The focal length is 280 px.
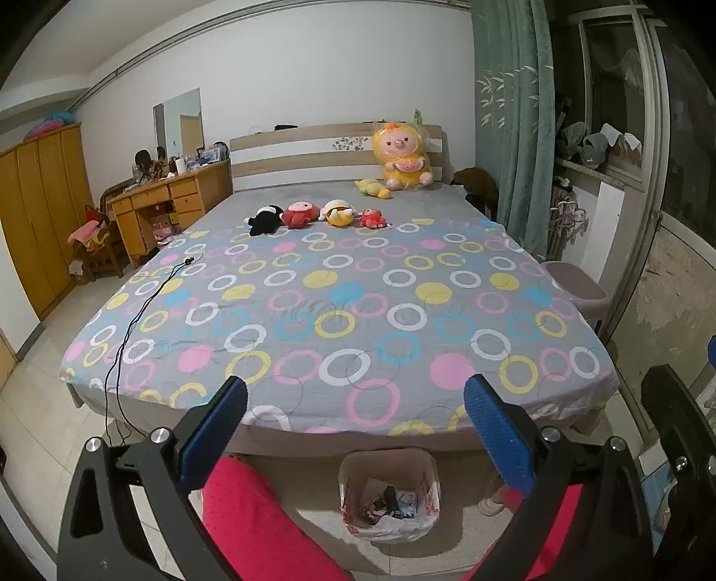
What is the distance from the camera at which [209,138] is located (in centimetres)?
191.3

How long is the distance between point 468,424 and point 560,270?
0.816 metres

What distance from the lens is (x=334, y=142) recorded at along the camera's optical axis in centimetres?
190.3

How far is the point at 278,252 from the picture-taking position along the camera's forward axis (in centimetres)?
104.4

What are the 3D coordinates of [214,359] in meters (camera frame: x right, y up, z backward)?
(-0.335, -0.140, -0.579)

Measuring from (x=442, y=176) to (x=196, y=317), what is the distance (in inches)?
82.45

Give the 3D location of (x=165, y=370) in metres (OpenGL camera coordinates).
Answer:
(-0.469, -0.171, -0.544)

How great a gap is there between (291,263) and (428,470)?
791mm

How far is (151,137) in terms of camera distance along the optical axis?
181.1cm

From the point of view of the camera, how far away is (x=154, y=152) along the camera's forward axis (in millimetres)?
1904

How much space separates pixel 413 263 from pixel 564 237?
3.460 ft

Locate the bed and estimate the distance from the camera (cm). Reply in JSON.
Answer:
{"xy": [340, 313], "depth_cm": 71.8}

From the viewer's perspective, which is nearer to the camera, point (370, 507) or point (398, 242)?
point (370, 507)

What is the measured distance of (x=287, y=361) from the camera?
22.66 inches

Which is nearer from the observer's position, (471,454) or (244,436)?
(244,436)

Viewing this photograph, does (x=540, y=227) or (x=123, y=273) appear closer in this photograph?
(x=540, y=227)

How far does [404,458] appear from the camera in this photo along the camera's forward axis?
620 millimetres

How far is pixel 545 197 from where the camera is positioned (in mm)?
1064
